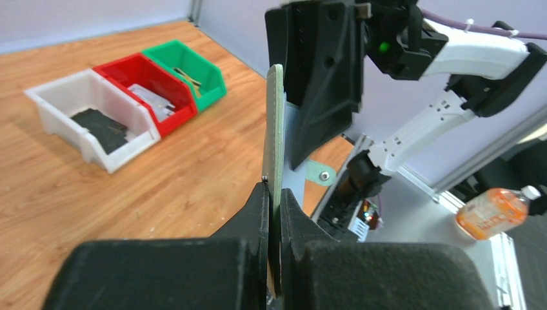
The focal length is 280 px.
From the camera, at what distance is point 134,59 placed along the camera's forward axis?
1.977 feet

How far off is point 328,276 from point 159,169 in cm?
56.3

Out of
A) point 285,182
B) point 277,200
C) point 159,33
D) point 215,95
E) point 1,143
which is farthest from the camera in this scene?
point 159,33

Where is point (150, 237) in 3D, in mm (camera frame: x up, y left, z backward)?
(-131, 212, -458)

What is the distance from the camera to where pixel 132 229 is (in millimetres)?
455

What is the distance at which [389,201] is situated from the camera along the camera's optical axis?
2.525 feet

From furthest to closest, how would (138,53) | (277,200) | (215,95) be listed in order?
(215,95), (138,53), (277,200)

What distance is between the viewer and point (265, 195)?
0.406ft

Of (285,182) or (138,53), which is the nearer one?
(285,182)

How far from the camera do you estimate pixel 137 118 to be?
534mm

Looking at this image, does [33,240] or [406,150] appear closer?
[33,240]

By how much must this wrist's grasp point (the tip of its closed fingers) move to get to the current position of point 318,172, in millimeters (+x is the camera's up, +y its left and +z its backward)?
(5, -38, -108)

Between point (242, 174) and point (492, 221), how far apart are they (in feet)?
2.248

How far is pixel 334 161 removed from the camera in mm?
780

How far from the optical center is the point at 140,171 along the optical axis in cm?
52.5

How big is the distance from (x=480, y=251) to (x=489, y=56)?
657 millimetres

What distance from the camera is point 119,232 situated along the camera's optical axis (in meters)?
0.444

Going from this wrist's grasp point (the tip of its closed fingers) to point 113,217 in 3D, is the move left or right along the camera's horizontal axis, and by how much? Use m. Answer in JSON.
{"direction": "left", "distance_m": 0.271}

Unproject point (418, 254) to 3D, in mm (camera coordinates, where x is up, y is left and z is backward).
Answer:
(-12, -17, -33)

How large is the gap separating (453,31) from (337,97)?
0.775 feet

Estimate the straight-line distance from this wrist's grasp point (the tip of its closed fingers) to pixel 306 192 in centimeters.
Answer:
52.0

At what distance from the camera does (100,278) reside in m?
0.031

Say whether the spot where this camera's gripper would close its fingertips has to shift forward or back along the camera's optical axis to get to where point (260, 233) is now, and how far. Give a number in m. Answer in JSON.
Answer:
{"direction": "back", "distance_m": 0.065}

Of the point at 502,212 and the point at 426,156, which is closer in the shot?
the point at 502,212

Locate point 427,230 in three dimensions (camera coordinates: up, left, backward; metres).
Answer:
(-0.199, -0.408, -0.755)

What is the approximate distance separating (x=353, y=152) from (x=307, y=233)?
790 mm

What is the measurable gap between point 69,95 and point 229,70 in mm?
440
